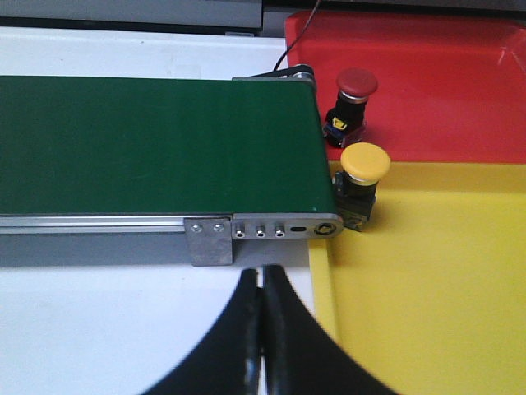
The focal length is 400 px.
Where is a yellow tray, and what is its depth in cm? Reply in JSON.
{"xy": [421, 292], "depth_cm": 32.9}
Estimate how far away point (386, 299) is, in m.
0.324
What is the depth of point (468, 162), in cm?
37.7
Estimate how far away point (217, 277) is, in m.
0.332
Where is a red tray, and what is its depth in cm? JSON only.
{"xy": [448, 103], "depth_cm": 48.2}
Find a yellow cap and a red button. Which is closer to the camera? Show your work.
Yellow cap: at (366, 162), depth ≈ 31.1 cm
Red button: at (357, 82), depth ≈ 36.9 cm
Compare the depths: 31.1 < 36.9
Closer: yellow cap
